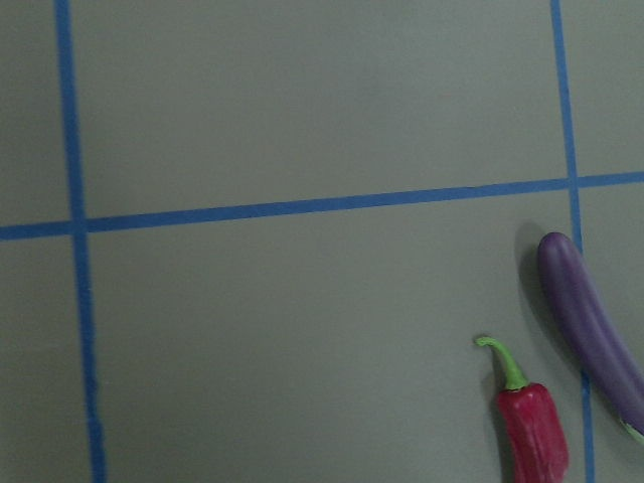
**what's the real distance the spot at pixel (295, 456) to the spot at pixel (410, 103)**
27.7 centimetres.

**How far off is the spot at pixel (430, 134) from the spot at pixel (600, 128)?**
15.3 centimetres.

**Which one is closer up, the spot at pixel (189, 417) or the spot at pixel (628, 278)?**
The spot at pixel (189, 417).

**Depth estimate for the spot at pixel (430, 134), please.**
36.1 centimetres.

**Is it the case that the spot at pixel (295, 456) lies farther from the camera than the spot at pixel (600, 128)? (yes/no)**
No.

